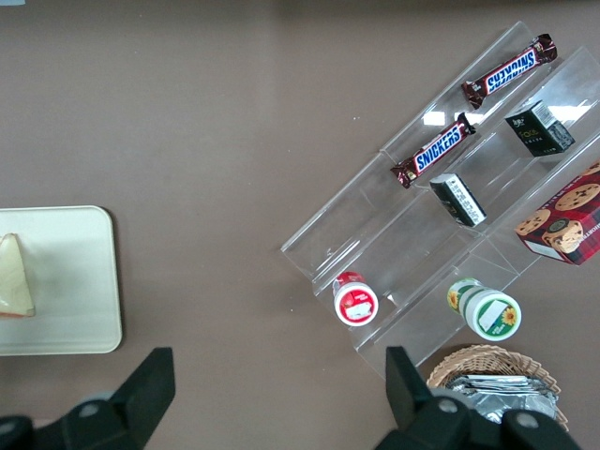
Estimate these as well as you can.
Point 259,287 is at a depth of 631 millimeters.
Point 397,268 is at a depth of 618 millimeters.
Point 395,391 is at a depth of 126 millimeters.
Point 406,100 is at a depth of 597 millimeters.
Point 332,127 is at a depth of 602 millimeters.
